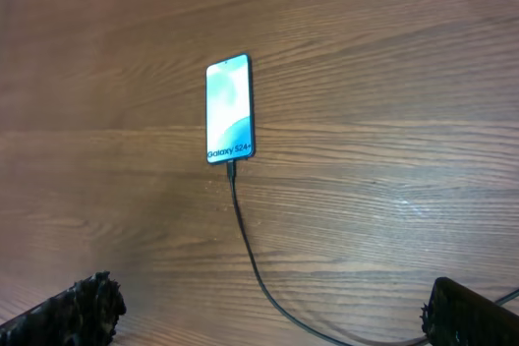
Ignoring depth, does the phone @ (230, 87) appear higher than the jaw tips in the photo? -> yes
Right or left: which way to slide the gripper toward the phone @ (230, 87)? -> left
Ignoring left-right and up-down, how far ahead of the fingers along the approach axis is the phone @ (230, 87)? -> 40.3 centimeters
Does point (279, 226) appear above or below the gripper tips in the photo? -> above
